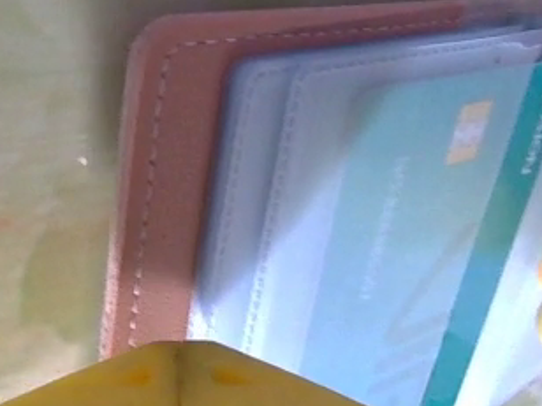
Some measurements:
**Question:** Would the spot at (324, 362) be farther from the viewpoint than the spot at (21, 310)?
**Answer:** yep

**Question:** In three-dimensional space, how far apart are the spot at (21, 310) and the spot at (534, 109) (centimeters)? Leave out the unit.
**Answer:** 9.4

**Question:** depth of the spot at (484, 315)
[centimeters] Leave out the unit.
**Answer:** 15.7

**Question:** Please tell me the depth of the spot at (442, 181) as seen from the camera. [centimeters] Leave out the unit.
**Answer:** 12.2

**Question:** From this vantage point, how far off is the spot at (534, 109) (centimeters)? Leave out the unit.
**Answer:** 13.0

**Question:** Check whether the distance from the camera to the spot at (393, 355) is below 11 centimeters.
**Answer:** nope

